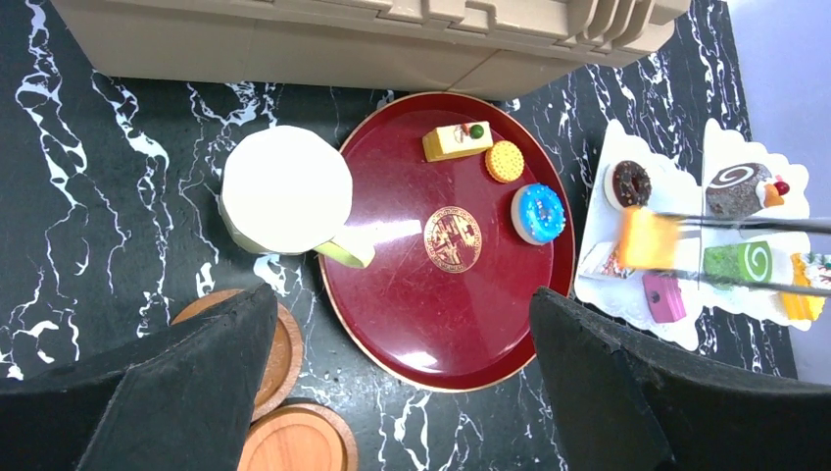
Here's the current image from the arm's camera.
true width of the yellow slab cake near (x=463, y=139) (centimeters): 3.3
d(the blue doughnut near (x=538, y=213), the chocolate doughnut near (x=627, y=185)) (centimeters): 15.8
the yellow slab cake near (x=463, y=139) real-world length (centimeters): 7.1
